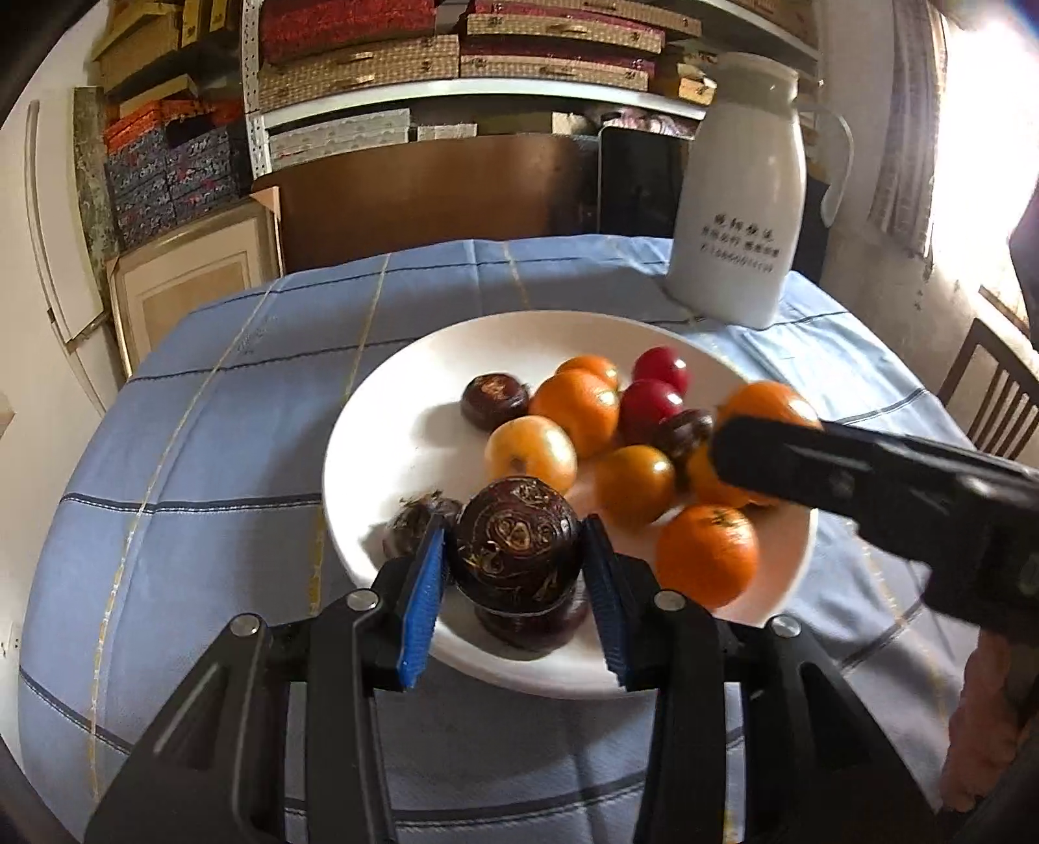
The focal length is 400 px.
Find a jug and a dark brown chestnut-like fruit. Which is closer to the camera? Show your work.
Jug: at (741, 206), depth ≈ 29.0 cm
Dark brown chestnut-like fruit: at (495, 400), depth ≈ 22.4 cm
Comparison: 22.4 < 29.0
Closer: dark brown chestnut-like fruit
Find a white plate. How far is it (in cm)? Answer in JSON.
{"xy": [402, 441], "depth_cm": 22.1}
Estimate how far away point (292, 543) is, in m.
0.183
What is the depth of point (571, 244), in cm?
51.8
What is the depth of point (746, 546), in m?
0.132
